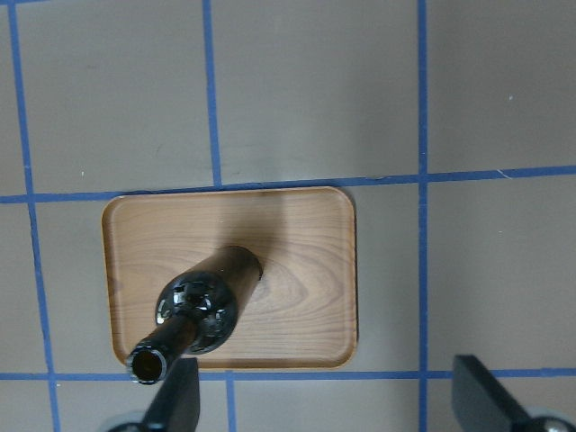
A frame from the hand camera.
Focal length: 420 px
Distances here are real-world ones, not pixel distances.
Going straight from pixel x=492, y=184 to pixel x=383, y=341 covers 22.9 centimeters.
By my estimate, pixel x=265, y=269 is 50.5 centimeters from the camera.
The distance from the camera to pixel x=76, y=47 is 48.2 centimeters.
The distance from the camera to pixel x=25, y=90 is 48.6 centimeters.
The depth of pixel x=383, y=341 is 51.3 centimeters.
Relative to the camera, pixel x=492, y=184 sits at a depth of 48.8 centimeters.
